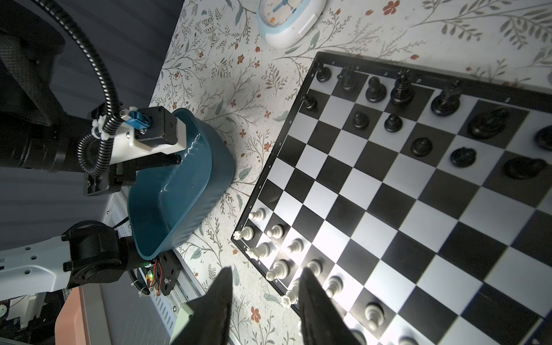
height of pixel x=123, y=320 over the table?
0.0 in
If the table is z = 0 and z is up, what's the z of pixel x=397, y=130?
0.7 in
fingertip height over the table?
6.5 in
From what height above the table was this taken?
9.8 in
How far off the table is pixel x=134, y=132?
6.5 in
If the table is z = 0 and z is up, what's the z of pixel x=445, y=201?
0.7 in
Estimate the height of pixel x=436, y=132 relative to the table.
0.7 in
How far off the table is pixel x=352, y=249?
0.7 in
